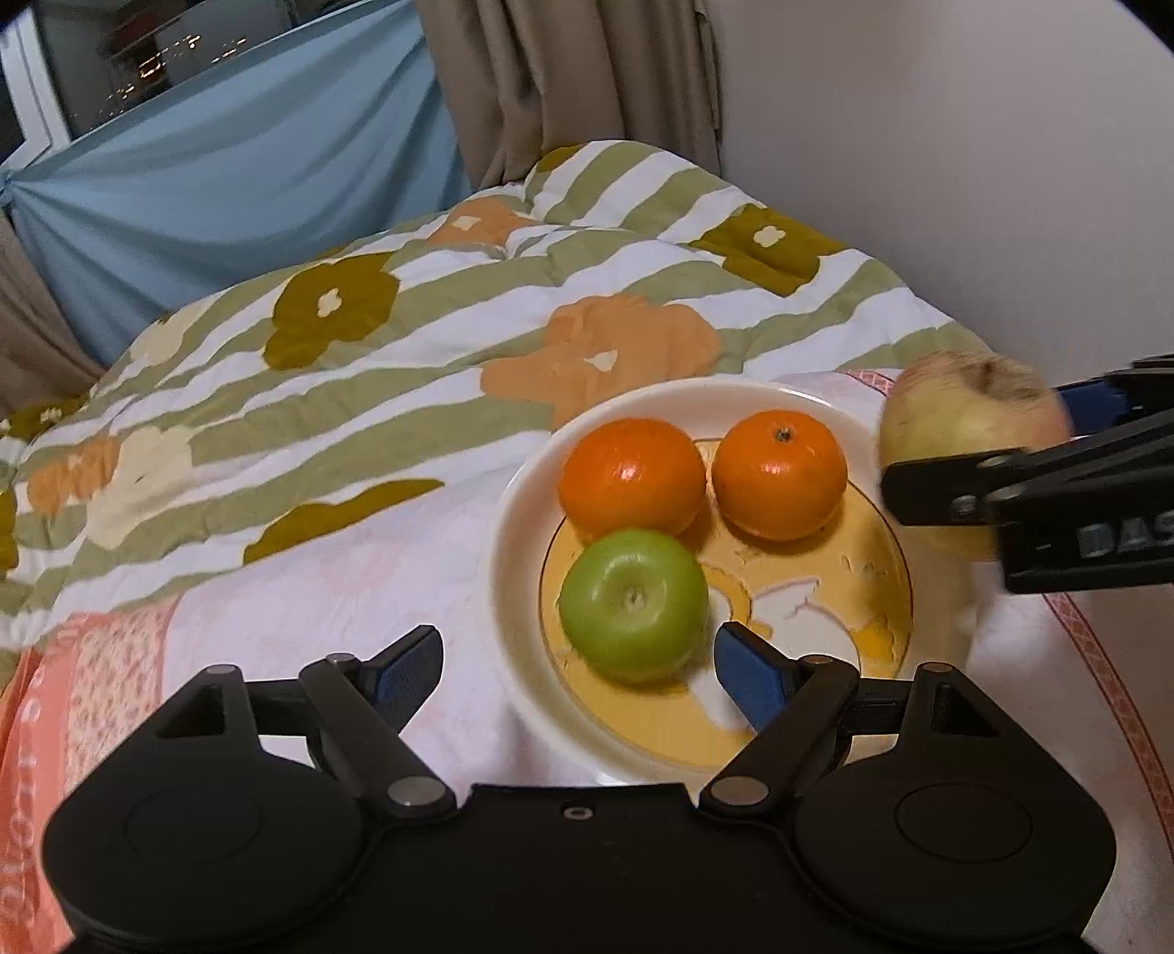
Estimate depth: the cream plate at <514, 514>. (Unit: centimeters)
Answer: 23.1 centimeters
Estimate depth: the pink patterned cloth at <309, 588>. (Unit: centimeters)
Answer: 26.1 centimeters
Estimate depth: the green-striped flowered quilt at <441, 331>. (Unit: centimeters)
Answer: 68.3 centimeters
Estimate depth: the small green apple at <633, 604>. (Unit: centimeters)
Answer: 17.7 centimeters
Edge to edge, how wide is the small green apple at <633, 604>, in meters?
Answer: 0.053 meters
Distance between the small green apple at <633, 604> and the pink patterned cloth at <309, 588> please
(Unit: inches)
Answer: 7.1 inches
